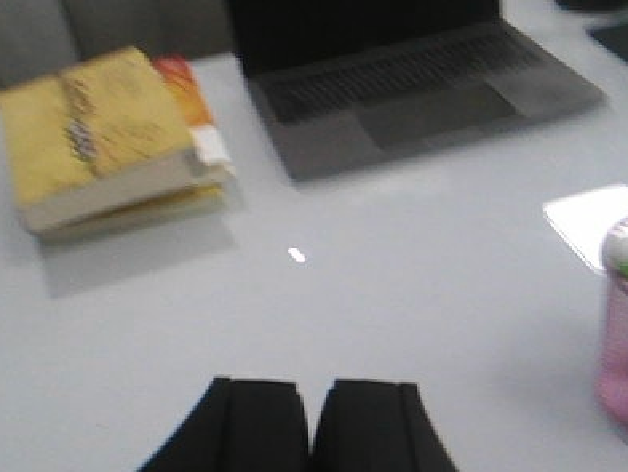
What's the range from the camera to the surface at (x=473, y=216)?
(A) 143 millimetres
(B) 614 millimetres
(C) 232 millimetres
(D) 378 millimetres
B
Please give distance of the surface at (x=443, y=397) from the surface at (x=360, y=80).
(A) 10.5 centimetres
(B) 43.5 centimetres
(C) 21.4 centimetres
B
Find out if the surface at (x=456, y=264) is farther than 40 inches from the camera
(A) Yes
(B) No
B
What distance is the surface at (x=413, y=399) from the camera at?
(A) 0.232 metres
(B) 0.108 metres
B
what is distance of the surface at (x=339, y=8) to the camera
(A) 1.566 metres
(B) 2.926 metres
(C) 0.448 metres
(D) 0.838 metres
D
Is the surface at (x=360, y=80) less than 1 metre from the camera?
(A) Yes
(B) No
A
